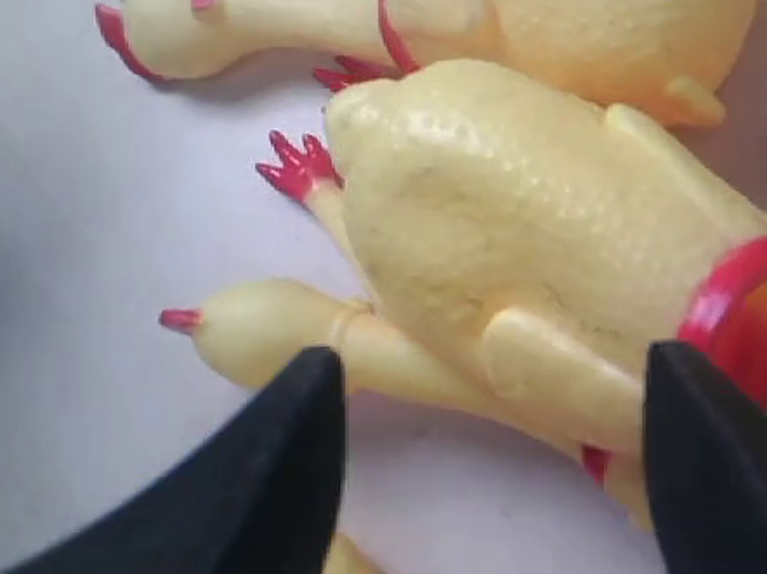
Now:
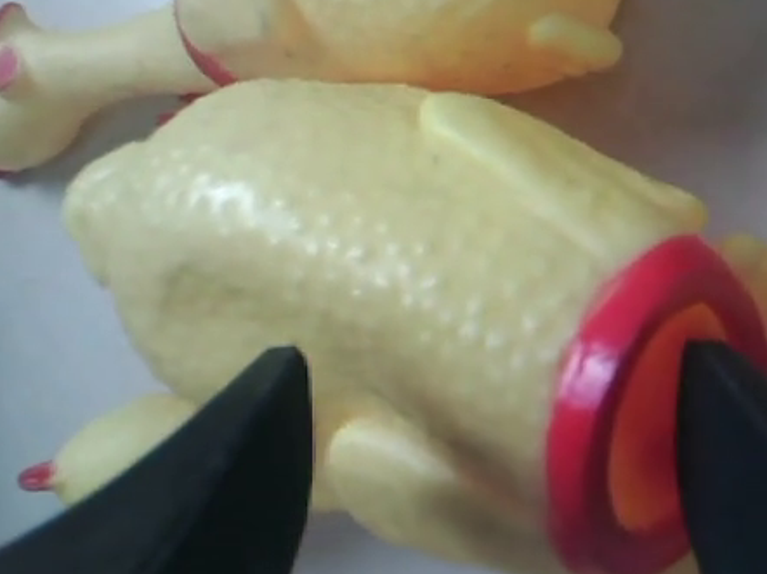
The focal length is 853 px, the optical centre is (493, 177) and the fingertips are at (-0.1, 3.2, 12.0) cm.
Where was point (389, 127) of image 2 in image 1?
[585, 116]
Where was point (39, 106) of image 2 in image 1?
[221, 33]
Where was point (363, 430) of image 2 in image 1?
[524, 312]
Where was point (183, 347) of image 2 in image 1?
[400, 227]
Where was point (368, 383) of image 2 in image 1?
[544, 278]
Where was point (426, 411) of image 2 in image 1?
[587, 303]
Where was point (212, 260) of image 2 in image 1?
[455, 171]
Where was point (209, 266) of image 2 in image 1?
[451, 174]
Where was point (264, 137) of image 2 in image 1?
[503, 99]
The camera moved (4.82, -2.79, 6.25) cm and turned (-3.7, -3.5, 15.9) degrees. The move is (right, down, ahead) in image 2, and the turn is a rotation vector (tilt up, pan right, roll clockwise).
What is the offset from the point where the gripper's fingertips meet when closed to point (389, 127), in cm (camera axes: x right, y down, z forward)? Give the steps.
In image 1: (585, 116)
Lens distortion: small
With the camera's turn undone = (585, 116) rotated by (3.7, 3.5, -15.9) degrees = (610, 30)
Shift in x = 610 - 389 = 221 px
Pixels from centre = 610 - 493 = 117 px
Depth = (focal length × move right - pixels from centre × move ahead) / shift = (853 × 4.82 - 117 × 6.25) / 221 = (4111.46 - 731.25) / 221 = 3380.21 / 221 = 15.3 cm
Right of the camera = (x - centre x) × depth / focal length = (389 - 493) × 15.3 / 853 = -1.9 cm
Down from the camera = (y - centre y) × depth / focal length = (127 - 177) × 15.3 / 853 = -0.9 cm
From the fingertips = (right, down, depth) - fingertips = (-1.9, -0.9, 15.3) - (-0.1, 3.2, 12.0) = (-1.8, -4.1, 3.3) cm
Between the fingers? no
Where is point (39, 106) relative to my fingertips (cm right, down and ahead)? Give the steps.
In image 1: (221, 33)
Lens distortion: small
With the camera's turn undone = (221, 33) rotated by (3.7, 3.5, -15.9) degrees = (238, 52)
Shift in x = 238 - 39 = 199 px
Pixels from centre = 238 - 493 = -255 px
Depth = (focal length × move right - pixels from centre × move ahead) / shift = (853 × 4.82 - (-255) × 6.25) / 199 = (4111.46 - (-1593.75)) / 199 = 5705.21 / 199 = 28.7 cm
Right of the camera = (x - centre x) × depth / focal length = (39 - 493) × 28.7 / 853 = -15.3 cm
Down from the camera = (y - centre y) × depth / focal length = (106 - 177) × 28.7 / 853 = -2.4 cm
From the fingertips = (right, down, depth) - fingertips = (-15.3, -2.4, 28.7) - (-0.1, 3.2, 12.0) = (-15.2, -5.6, 16.7) cm
Between the fingers? no
